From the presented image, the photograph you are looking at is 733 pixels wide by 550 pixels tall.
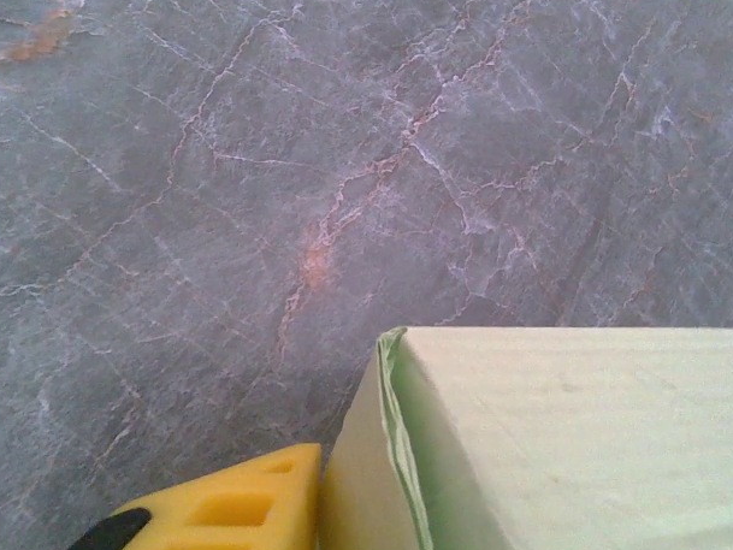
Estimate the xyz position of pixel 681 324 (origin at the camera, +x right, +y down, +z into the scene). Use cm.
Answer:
(14.5, 2.3, 21.6)

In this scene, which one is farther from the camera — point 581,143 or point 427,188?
point 581,143

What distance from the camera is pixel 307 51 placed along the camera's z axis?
0.551 feet

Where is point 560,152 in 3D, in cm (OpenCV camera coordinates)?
(8.6, -5.4, 20.8)

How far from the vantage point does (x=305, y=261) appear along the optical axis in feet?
0.492

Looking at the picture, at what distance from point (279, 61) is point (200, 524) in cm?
14.5

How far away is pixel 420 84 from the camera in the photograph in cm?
18.5

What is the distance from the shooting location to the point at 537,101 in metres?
0.210

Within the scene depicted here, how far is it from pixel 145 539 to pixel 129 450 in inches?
2.81

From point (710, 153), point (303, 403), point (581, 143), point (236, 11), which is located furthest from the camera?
point (710, 153)

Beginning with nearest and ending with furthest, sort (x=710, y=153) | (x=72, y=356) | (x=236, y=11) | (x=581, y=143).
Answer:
(x=72, y=356) < (x=236, y=11) < (x=581, y=143) < (x=710, y=153)

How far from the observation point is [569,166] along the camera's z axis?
0.209 meters

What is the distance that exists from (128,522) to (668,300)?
0.231 metres

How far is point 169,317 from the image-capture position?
0.131 metres

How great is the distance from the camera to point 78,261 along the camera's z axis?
125 mm

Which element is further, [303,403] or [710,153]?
[710,153]

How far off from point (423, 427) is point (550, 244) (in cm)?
15.1

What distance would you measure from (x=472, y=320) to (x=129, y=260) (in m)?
0.113

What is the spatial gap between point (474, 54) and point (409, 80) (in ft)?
0.126

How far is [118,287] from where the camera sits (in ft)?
0.417

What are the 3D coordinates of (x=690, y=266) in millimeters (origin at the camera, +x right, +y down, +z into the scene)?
(157, -4, 228)

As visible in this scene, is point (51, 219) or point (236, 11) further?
point (236, 11)

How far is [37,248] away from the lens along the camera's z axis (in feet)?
0.399
